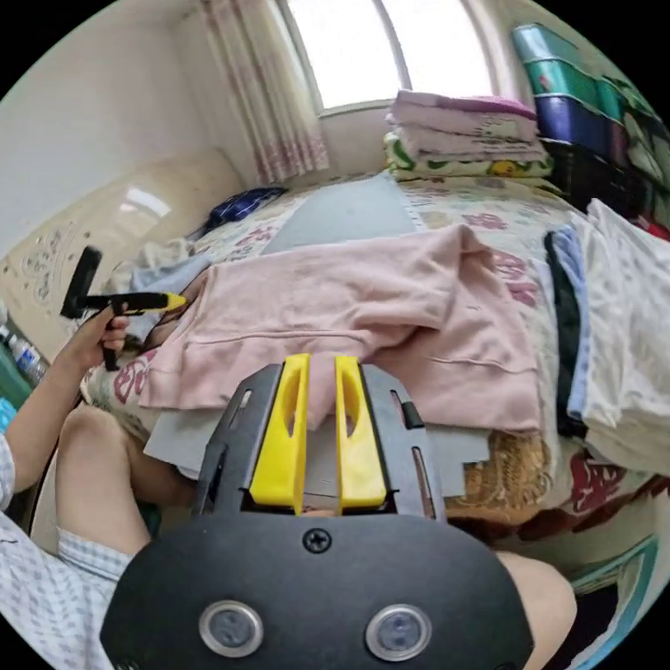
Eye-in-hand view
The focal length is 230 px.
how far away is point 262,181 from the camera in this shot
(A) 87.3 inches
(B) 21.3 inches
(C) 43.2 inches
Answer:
(A)
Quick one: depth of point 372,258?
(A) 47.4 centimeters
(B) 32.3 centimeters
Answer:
(A)
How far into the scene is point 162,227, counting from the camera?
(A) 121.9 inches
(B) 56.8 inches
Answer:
(B)
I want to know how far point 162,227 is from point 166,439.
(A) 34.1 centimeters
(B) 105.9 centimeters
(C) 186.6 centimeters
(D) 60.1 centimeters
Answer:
(C)
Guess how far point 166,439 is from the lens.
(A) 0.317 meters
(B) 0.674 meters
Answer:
(A)
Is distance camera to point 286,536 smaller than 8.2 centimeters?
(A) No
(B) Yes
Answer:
(B)
